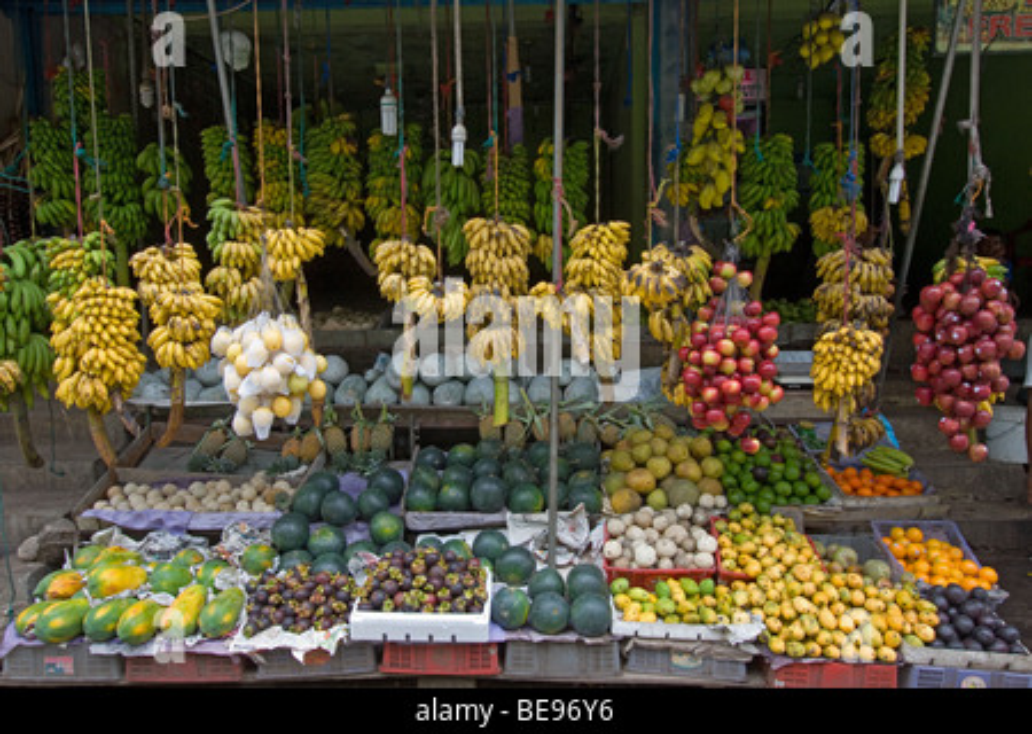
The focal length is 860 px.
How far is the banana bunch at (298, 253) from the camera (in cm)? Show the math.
Edges: (265, 244), (326, 244)
Real size ≈ 23.7 cm
Size in the image = 326 - 265 = 61 px
Depth = focal length · real size / size in the image = 860 · 23.7 / 61 = 334.1 cm
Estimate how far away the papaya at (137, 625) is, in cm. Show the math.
Edges: (147, 598), (132, 645)
Real size ≈ 17.6 cm
Size in the image = √((147 - 132)² + (645 - 598)²) = 49 px
Depth = focal length · real size / size in the image = 860 · 17.6 / 49 = 308.9 cm
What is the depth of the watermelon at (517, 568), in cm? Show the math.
Edges: (493, 566), (536, 566)
Real size ≈ 16.7 cm
Size in the image = 536 - 493 = 43 px
Depth = focal length · real size / size in the image = 860 · 16.7 / 43 = 334.0 cm
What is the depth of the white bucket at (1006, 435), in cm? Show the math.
Edges: (1007, 405), (1007, 464)
Real size ≈ 30.3 cm
Size in the image = 464 - 405 = 59 px
Depth = focal length · real size / size in the image = 860 · 30.3 / 59 = 441.7 cm
